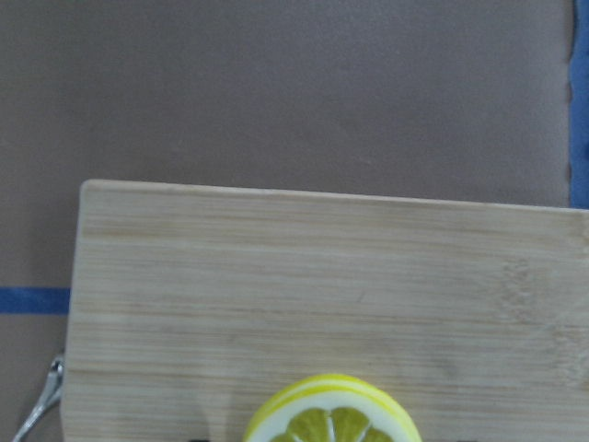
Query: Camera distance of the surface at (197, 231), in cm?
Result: 14.9
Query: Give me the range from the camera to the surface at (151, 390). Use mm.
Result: 145
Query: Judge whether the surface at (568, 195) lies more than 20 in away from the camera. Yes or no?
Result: No
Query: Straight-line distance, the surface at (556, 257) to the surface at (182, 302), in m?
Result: 0.134
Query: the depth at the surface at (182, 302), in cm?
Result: 14.7
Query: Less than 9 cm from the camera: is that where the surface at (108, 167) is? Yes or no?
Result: No
